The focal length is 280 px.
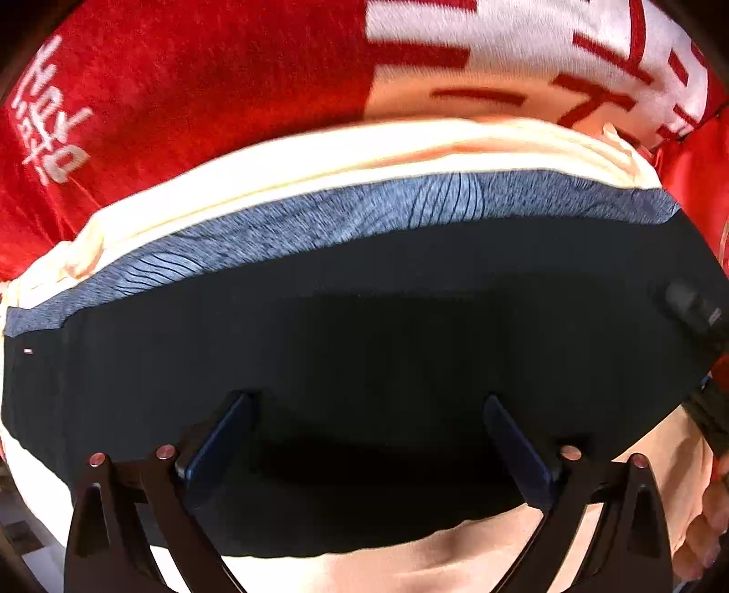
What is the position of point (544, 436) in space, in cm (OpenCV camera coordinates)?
(5.9, 4.2, 7.2)

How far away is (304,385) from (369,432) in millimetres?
36

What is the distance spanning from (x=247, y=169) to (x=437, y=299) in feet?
0.46

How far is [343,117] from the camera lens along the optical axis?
0.15 m

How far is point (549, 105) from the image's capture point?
12.7 centimetres

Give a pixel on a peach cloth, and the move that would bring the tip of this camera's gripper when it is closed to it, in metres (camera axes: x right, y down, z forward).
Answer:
[319, 155], offset (-0.027, -0.126, 0.017)

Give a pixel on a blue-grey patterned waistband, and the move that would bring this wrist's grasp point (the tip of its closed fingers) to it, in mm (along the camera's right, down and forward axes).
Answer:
[346,219], offset (-9, -79, 4)

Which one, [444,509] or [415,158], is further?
[415,158]

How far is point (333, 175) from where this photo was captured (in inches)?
5.81

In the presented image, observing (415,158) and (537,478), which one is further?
(415,158)

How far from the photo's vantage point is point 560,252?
0.422ft

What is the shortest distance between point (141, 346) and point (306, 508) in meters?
0.13

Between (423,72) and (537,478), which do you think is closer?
(537,478)

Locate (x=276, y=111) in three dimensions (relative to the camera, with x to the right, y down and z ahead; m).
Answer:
(-0.053, -0.117, 0.130)

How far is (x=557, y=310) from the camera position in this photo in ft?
0.40

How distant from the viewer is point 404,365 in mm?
121

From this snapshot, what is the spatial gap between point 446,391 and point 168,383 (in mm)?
145

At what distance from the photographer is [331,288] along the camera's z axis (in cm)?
13.1

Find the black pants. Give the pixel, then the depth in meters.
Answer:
[365,329], 0.126 meters

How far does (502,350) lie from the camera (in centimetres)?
11.9
